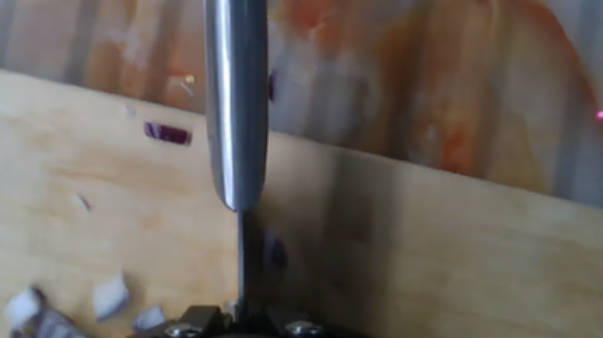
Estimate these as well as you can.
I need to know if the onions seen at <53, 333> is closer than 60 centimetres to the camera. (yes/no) Yes.
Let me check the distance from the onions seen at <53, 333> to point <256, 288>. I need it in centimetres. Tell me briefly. Roughly 8.9 centimetres in a straight line.
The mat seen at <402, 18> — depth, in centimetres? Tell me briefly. Roughly 30.6 centimetres.
